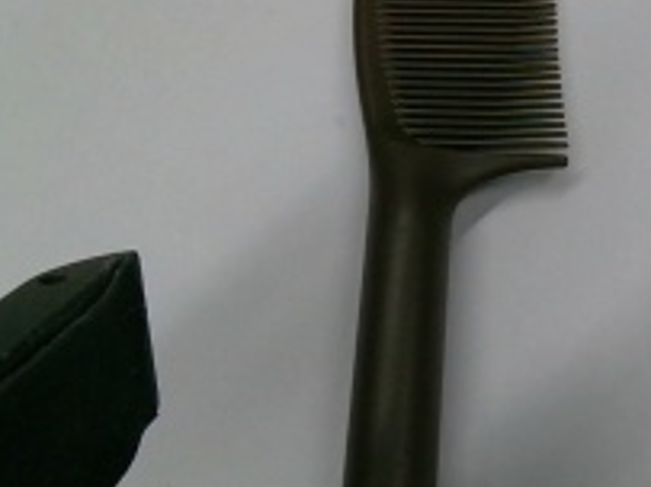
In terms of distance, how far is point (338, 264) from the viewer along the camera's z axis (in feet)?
0.55

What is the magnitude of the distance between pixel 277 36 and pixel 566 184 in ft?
0.29

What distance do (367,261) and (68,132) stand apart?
0.310 feet

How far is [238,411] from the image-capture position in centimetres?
16.3

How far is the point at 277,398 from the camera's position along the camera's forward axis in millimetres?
162

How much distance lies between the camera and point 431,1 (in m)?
0.18

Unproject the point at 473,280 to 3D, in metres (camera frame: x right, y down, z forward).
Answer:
(0.034, 0.008, 0.157)

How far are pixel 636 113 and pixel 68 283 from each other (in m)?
0.13

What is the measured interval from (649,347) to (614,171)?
0.04 m

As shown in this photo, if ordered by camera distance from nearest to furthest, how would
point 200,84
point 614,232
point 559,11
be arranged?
point 614,232 < point 559,11 < point 200,84

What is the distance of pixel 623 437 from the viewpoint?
13.7 cm

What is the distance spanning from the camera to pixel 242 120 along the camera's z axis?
7.42 inches

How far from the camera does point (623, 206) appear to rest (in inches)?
5.99

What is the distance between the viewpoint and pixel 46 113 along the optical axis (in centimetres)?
20.7

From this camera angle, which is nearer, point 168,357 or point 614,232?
point 614,232

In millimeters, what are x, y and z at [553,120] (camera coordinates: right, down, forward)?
(55, -30, 162)

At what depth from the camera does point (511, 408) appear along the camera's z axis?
146 mm

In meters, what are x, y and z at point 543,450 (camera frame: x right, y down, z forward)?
(0.046, 0.044, 0.141)

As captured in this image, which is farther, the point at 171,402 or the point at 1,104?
the point at 1,104

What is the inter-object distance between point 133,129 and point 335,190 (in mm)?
60

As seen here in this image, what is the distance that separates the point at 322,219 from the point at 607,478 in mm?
89

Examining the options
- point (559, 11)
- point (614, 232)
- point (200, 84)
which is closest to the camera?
point (614, 232)

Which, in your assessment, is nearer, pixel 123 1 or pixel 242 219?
pixel 242 219
